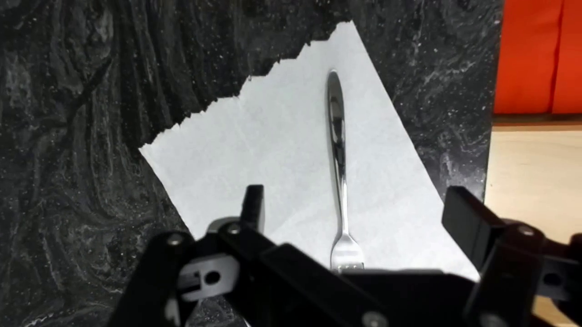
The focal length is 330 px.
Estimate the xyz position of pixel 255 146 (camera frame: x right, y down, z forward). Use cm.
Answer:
(-3.0, -1.4, 26.6)

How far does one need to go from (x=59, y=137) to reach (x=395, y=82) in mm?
277

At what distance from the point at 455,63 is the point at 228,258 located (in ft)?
0.711

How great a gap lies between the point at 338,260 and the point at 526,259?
19.2 cm

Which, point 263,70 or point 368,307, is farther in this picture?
point 263,70

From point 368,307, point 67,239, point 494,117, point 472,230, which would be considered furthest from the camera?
point 494,117

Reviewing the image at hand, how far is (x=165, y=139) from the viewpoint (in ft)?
0.893

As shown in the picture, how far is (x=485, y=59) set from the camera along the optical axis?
0.237 metres

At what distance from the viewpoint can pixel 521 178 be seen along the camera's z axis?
40.1 centimetres

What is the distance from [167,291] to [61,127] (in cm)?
26.1

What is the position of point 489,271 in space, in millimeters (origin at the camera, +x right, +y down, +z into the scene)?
(52, 28, 88)

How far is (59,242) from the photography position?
302 millimetres

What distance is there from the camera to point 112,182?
0.285m

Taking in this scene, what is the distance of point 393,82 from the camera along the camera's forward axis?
0.246 metres

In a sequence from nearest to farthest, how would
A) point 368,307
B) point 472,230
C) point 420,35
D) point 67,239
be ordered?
point 368,307
point 472,230
point 420,35
point 67,239

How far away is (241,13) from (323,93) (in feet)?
0.277

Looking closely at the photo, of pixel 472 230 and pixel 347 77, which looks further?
pixel 347 77

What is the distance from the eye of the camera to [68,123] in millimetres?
279

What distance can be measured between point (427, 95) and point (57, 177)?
313 mm

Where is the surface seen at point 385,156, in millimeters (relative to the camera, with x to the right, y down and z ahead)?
(72, -6, 258)

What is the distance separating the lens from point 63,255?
11.96 inches

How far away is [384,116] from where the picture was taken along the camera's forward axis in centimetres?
25.2
